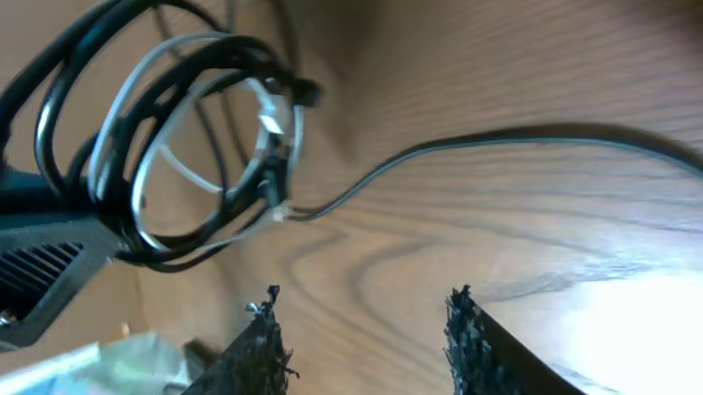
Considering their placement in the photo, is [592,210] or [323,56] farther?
[323,56]

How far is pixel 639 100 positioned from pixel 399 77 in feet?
0.399

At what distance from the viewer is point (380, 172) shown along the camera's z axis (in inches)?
10.43

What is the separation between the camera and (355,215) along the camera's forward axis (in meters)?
0.294

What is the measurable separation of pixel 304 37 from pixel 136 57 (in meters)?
0.467

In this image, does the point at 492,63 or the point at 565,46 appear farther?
the point at 492,63

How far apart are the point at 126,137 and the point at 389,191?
156mm

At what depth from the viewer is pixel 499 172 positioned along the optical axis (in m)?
0.201

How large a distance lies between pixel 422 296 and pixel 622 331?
0.111 metres

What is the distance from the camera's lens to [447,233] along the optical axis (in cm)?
23.3

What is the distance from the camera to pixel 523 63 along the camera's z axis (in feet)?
0.597

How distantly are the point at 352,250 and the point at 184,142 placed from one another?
340 millimetres

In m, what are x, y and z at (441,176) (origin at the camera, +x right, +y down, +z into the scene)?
(0.050, -0.012, 0.229)

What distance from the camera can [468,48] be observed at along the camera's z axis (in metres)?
0.202

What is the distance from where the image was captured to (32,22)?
2.654 feet

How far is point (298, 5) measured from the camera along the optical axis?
29.7 cm

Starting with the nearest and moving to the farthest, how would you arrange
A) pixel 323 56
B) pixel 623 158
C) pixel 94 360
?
1. pixel 623 158
2. pixel 323 56
3. pixel 94 360

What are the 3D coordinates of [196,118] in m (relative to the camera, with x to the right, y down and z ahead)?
(-0.185, -0.095, 0.489)

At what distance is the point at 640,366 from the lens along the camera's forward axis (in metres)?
0.169

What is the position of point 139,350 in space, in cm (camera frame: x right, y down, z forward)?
(-50.4, 36.3, 97.5)

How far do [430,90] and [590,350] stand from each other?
148mm

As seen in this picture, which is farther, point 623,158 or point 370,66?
point 370,66

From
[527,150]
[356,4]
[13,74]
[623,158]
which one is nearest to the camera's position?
[623,158]
